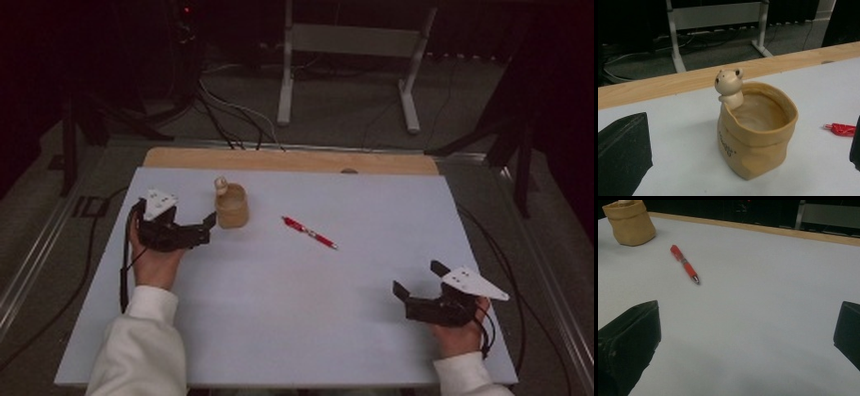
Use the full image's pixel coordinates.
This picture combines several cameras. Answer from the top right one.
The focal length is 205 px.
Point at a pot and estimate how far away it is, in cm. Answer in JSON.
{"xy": [757, 137], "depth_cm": 17.7}
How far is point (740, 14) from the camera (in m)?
1.62
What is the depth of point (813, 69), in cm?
40.7
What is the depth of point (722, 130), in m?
0.21
